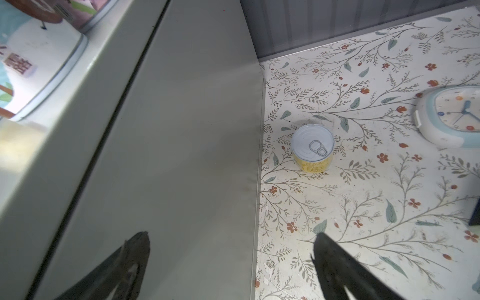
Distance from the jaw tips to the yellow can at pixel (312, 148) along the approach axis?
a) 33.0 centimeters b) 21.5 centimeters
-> b
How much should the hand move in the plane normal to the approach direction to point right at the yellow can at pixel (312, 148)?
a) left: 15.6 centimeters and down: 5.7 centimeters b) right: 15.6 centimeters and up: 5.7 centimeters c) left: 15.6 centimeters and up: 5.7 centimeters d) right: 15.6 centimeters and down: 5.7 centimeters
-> d
